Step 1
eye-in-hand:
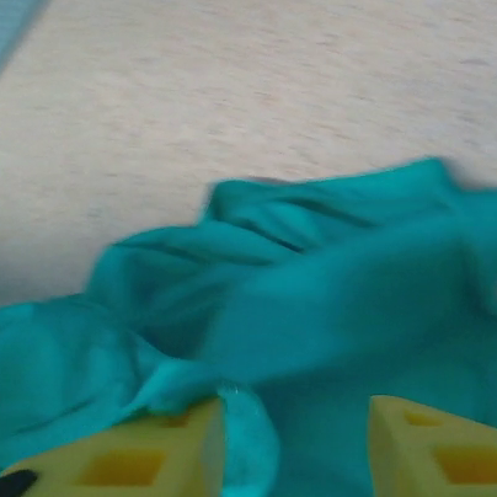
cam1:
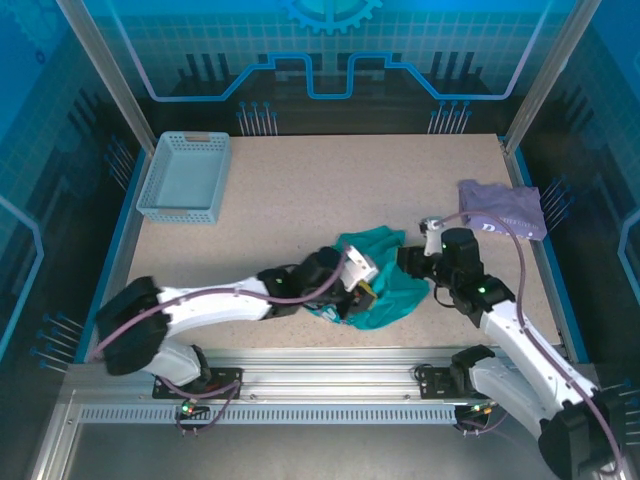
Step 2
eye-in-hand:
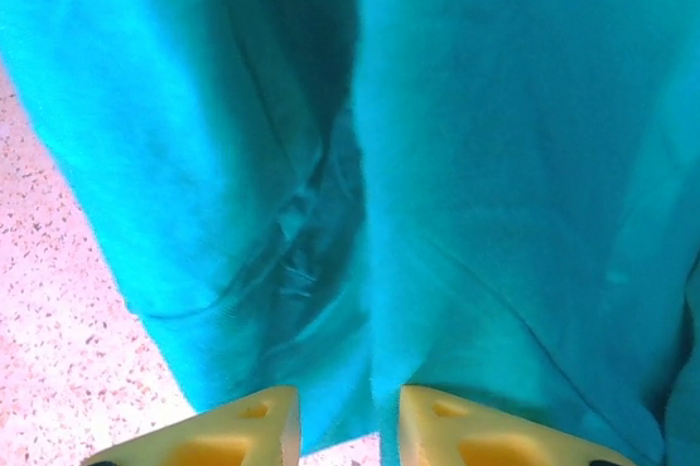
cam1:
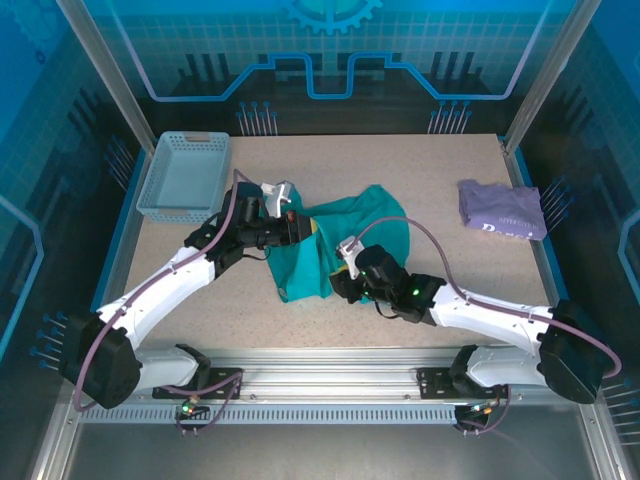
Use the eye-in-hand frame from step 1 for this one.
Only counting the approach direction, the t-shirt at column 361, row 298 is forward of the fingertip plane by 123 millimeters.
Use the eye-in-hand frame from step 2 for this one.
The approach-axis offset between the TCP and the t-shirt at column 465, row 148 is 6 millimeters.
